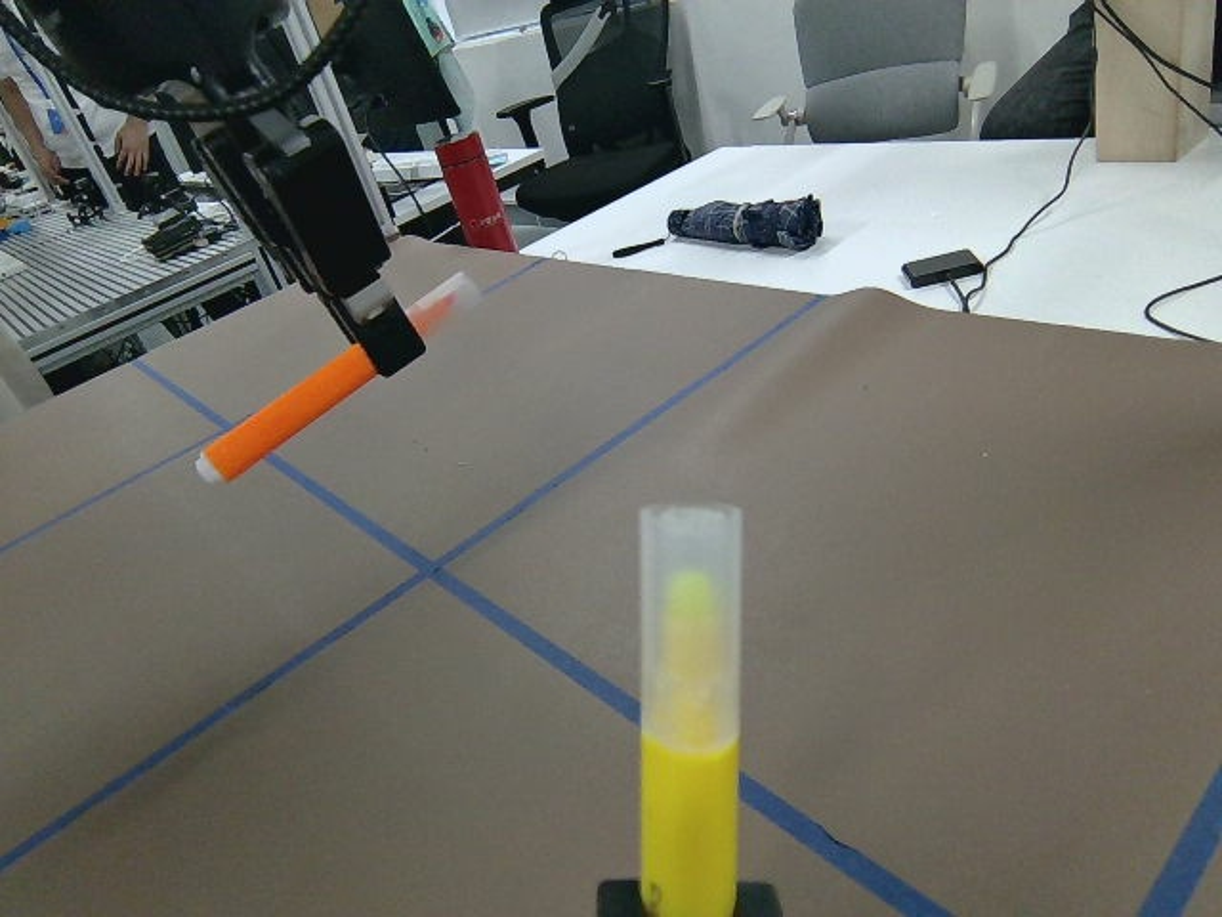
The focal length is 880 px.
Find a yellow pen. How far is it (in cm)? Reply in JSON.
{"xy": [690, 543], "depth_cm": 13.8}
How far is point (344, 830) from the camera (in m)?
0.396
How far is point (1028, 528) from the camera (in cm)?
43.8
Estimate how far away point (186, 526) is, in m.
0.697
